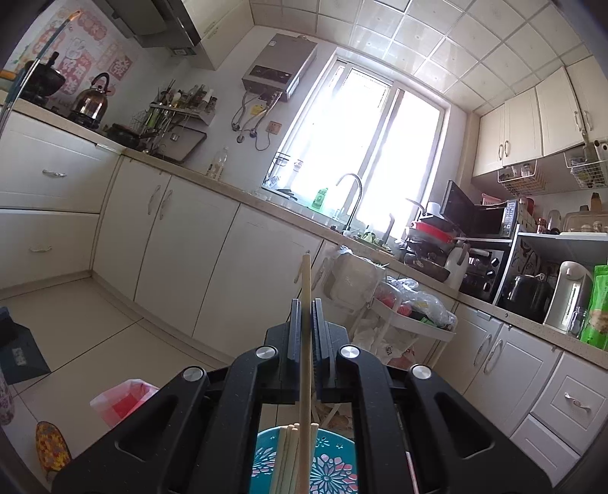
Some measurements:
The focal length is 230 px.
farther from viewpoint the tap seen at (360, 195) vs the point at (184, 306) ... The tap seen at (360, 195)
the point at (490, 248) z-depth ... 994mm
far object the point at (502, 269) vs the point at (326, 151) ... The point at (326, 151)
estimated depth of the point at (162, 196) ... 885mm
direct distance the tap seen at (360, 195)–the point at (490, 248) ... 840mm
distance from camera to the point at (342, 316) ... 912mm
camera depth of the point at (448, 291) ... 945mm
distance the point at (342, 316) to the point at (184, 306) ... 691mm
